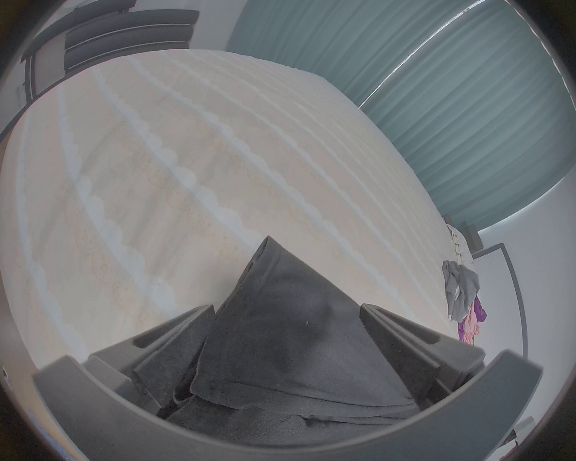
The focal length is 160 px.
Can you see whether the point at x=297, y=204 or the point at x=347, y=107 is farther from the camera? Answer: The point at x=347, y=107.
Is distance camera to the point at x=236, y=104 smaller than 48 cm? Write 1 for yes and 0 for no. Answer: 1
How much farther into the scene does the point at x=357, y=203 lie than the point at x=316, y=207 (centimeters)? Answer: 5.5 cm.
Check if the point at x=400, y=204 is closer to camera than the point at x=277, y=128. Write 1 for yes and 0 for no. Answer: 0
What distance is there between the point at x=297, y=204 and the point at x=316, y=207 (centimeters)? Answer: 2.8 cm.
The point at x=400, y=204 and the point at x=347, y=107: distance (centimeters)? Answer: 55.5 cm.
